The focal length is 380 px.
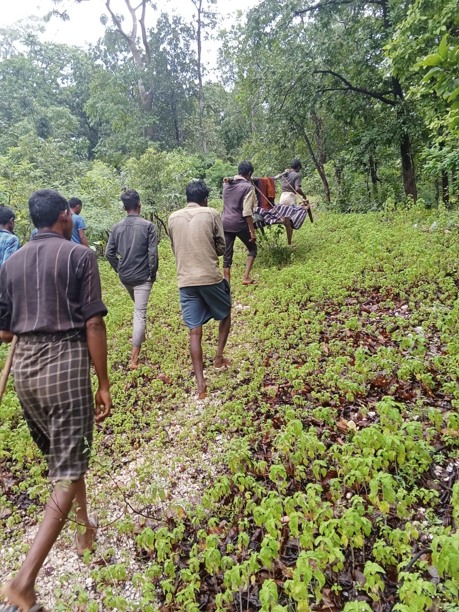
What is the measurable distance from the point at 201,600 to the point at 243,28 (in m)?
13.6

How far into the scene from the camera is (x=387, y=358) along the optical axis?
3928 millimetres

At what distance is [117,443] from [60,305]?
2.01 metres

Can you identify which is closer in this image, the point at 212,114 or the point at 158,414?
the point at 158,414

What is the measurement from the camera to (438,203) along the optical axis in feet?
37.0

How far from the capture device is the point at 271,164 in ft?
45.2

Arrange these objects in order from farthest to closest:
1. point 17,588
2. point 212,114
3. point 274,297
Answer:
point 212,114 → point 274,297 → point 17,588

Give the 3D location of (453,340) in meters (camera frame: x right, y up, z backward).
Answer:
(2.28, -0.35, -3.90)

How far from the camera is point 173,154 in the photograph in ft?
65.6

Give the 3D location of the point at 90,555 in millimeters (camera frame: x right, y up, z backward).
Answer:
(-906, -1627, -2488)

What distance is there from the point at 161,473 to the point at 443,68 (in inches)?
136

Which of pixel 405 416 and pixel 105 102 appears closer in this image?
pixel 405 416

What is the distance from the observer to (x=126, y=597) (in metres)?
2.30

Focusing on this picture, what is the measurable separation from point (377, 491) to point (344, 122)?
456 inches

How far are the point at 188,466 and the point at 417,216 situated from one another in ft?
25.8

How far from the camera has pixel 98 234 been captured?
36.7 feet

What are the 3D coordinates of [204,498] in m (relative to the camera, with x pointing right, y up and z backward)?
(-0.18, -1.37, -2.71)

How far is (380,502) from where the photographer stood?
234 cm

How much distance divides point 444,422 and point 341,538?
57.3 inches

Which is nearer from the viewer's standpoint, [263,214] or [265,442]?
[265,442]

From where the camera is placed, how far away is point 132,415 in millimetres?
4090

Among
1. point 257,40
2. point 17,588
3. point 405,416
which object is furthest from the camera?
point 257,40

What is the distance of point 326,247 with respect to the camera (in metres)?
8.34
